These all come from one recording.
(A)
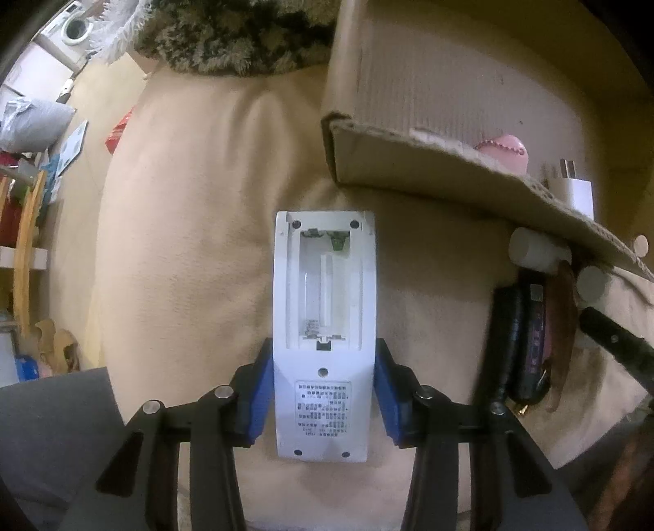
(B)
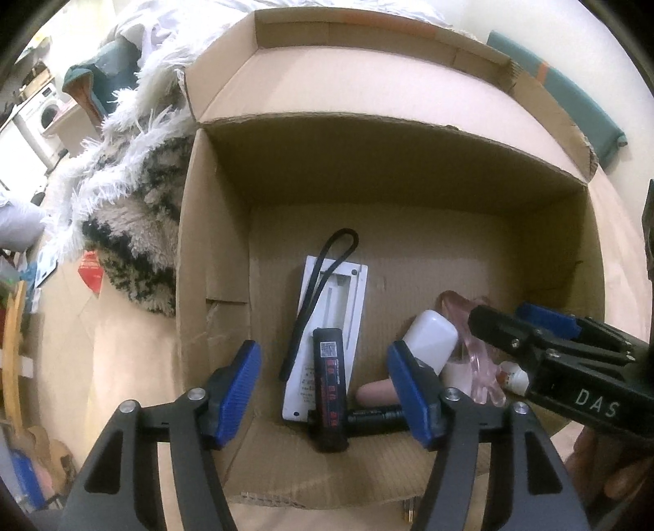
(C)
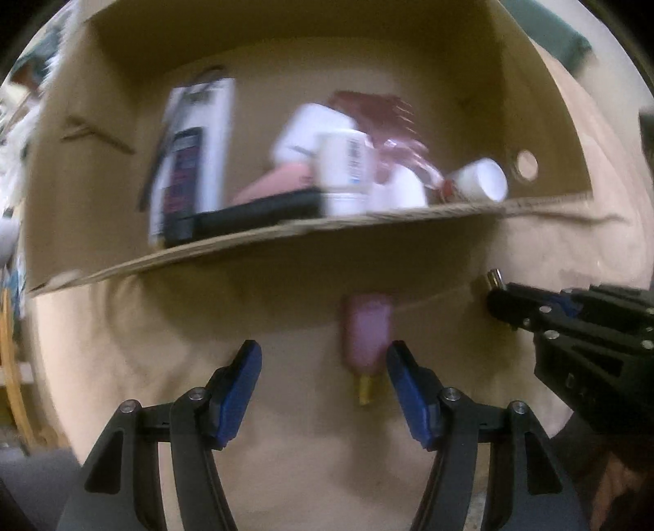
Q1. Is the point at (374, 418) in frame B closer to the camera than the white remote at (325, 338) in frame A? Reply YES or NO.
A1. NO

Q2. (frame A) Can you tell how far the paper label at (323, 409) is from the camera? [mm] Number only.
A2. 99

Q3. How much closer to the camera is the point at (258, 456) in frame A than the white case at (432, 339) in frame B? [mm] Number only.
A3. 57

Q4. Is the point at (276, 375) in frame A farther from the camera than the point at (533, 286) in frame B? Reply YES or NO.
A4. NO

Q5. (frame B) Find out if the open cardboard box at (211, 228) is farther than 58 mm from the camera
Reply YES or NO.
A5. YES

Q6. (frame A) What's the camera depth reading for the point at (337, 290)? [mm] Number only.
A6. 108

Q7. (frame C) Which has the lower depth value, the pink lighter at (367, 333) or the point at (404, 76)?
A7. pink lighter at (367, 333)

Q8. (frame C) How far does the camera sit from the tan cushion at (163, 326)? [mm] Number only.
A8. 129

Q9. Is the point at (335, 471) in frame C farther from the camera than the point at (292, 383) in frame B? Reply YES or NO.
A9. NO

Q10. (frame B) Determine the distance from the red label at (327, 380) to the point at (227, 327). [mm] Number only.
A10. 69

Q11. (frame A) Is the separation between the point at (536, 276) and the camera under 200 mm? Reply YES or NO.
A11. YES

